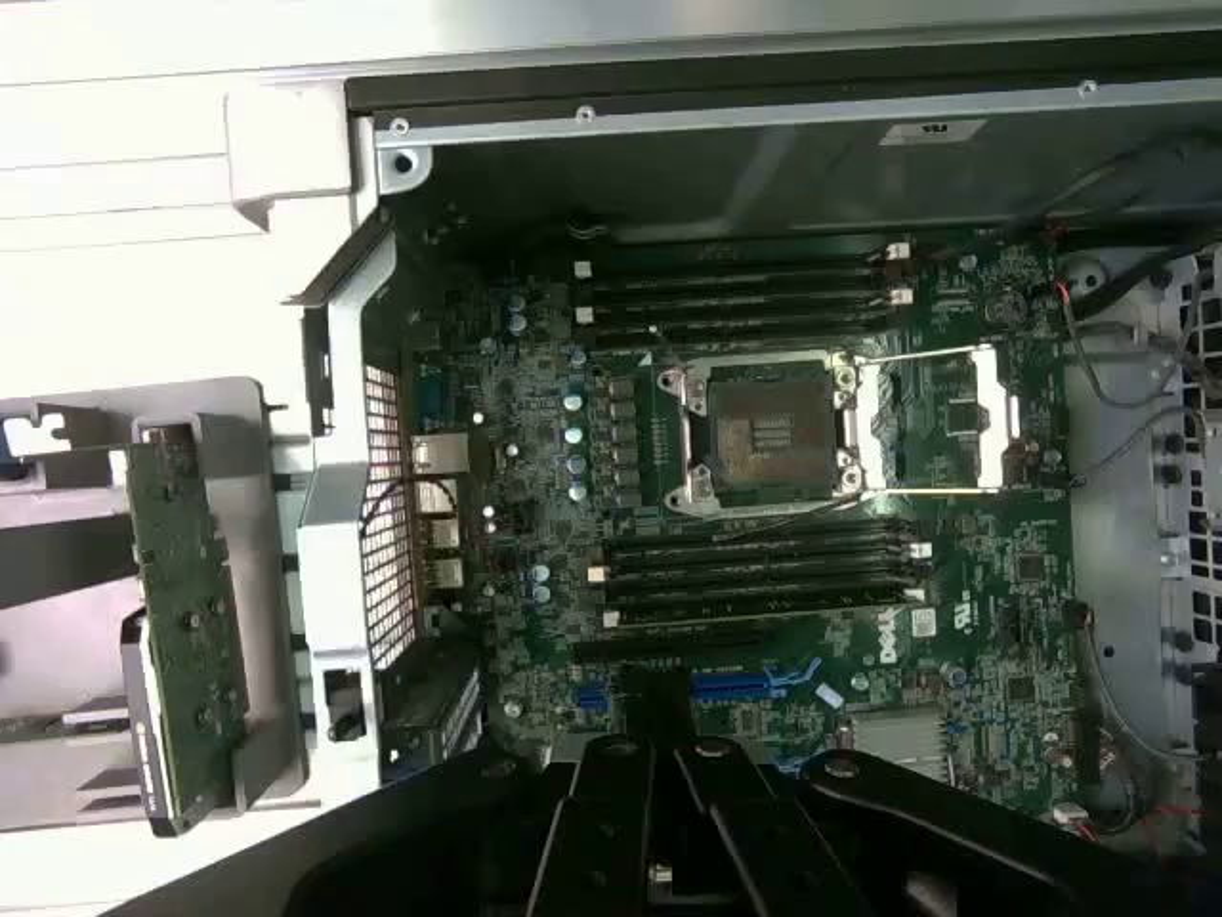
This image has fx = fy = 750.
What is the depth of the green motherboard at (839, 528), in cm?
35.5
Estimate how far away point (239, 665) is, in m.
0.350
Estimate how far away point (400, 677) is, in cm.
27.5
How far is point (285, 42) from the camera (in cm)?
36.0
